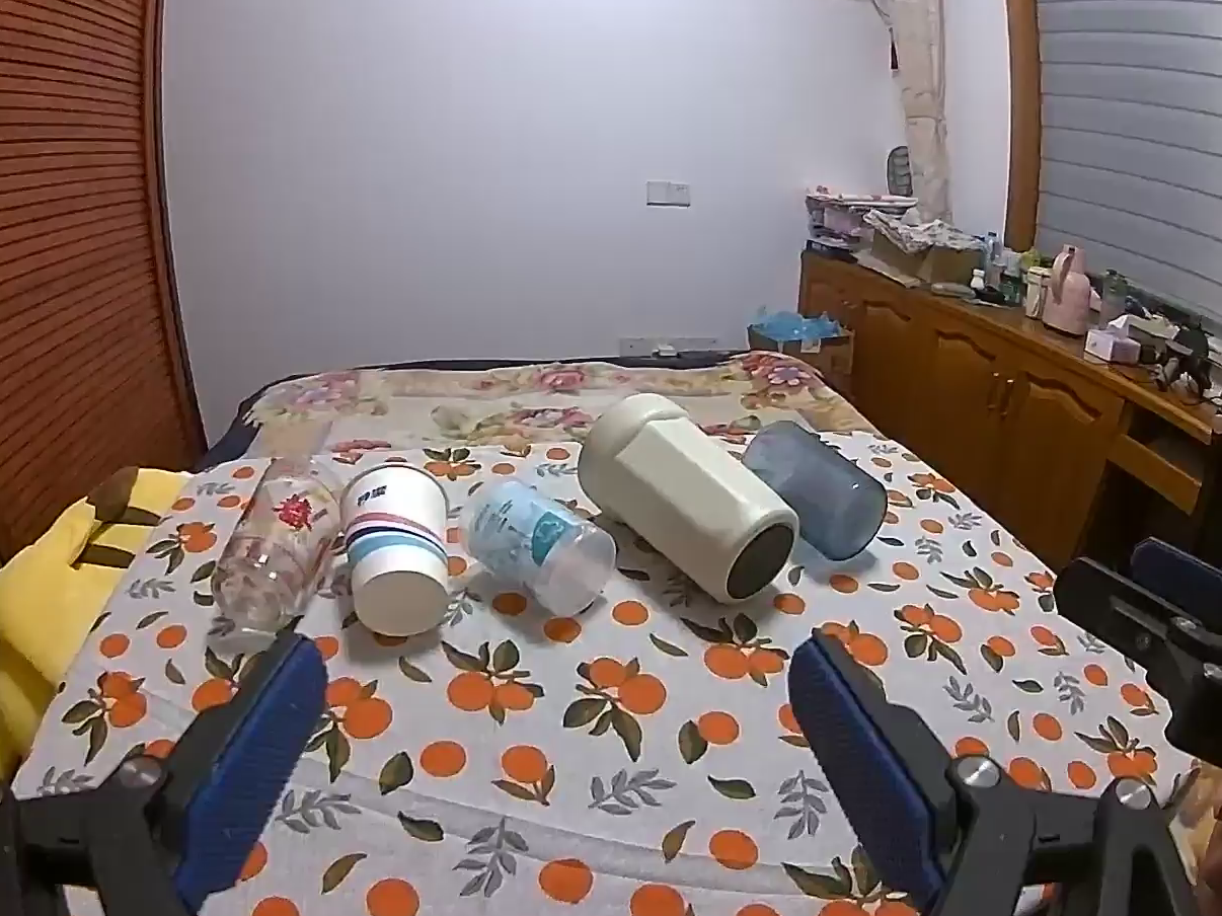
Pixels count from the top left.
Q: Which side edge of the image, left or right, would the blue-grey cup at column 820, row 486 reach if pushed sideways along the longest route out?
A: left
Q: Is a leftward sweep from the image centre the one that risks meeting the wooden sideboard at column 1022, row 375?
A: no
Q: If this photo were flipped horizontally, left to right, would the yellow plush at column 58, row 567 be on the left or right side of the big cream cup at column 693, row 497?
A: right
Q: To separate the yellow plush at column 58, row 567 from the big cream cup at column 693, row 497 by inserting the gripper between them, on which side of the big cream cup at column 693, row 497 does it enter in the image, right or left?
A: left
